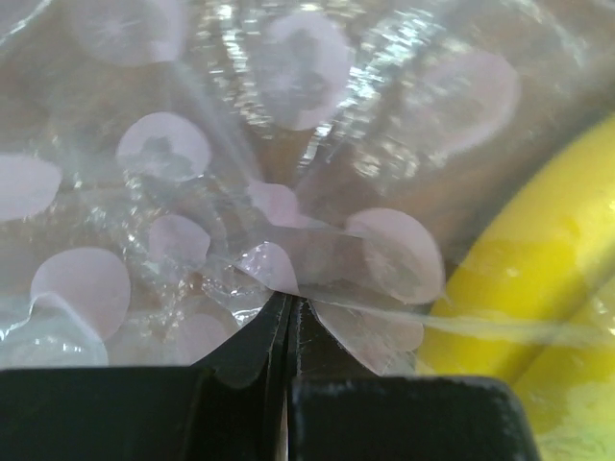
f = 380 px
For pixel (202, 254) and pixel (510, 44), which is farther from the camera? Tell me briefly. Pixel (202, 254) sits farther back.
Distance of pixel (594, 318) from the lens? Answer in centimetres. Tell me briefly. Roughly 9.9cm.
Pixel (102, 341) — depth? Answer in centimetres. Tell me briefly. Pixel (102, 341) sits about 14.0cm away.
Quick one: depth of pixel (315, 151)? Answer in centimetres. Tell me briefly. Its depth is about 11.4cm.
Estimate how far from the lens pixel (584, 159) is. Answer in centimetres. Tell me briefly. Estimated at 9.5cm.
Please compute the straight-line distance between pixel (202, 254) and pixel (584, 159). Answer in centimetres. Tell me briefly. Around 11.9cm, point to point.
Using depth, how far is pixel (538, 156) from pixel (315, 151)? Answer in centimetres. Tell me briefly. About 6.2cm apart.
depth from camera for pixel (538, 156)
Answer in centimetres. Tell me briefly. Its depth is about 10.1cm.
